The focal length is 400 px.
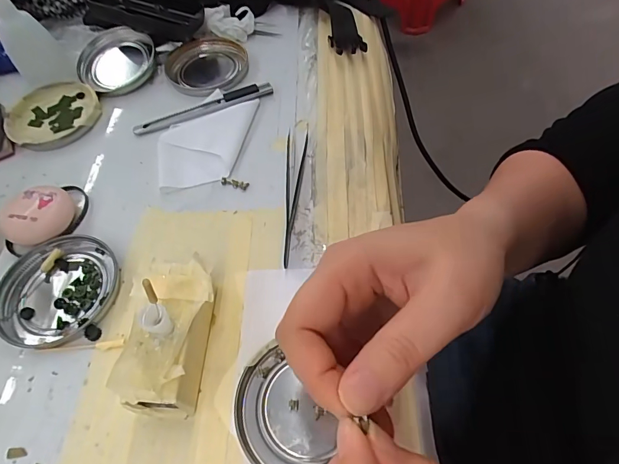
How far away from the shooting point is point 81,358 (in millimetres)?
245

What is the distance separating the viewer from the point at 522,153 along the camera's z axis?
325 millimetres

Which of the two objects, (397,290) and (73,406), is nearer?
(397,290)

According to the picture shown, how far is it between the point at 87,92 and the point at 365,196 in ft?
0.94

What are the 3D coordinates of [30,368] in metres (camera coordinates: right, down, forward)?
(-0.172, 0.084, 0.245)

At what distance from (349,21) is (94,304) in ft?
1.10

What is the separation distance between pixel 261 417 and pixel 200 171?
7.50 inches

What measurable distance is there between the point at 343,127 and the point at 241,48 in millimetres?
156

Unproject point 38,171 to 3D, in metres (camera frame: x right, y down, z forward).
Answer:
(-0.226, -0.051, 0.332)

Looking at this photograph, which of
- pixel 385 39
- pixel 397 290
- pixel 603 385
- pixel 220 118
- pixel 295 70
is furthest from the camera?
pixel 385 39

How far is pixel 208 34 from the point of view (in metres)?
0.41

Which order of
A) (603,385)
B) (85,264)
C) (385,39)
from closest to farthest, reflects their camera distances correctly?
(603,385) < (85,264) < (385,39)

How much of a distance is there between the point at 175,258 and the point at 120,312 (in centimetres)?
4.9

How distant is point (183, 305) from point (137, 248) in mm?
85

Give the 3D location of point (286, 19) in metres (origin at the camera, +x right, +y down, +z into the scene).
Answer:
(-0.024, -0.228, 0.427)

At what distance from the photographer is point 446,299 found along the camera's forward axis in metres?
0.15

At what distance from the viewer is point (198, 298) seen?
0.740 feet

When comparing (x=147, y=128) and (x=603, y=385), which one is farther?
(x=147, y=128)

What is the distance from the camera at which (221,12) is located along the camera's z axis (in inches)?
15.96

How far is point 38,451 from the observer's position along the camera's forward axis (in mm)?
220

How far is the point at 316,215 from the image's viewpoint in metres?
0.29

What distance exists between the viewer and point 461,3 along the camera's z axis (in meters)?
1.89

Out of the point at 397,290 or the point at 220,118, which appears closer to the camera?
the point at 397,290
